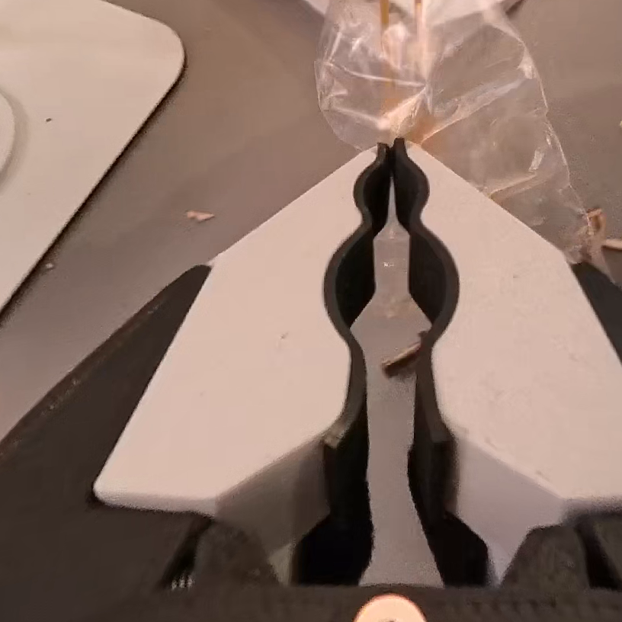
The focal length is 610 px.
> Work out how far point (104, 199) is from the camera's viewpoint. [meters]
Approximately 0.295 m.
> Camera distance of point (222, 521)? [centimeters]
Approximately 6.9 cm.
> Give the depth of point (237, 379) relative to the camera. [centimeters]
Approximately 8.1 cm.
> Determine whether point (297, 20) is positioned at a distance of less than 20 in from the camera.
Yes.
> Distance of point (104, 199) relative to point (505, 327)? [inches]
Approximately 9.9 in.
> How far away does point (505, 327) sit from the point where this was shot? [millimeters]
Approximately 82 mm.
